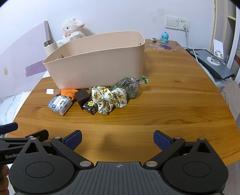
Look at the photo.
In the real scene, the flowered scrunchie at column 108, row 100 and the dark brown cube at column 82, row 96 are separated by 3.0 in, point to point.
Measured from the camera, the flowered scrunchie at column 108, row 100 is 9.1 in away.
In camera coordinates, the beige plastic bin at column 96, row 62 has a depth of 9.6 in.
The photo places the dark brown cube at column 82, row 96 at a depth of 10.4 in.
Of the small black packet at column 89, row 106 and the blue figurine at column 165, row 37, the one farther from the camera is the blue figurine.
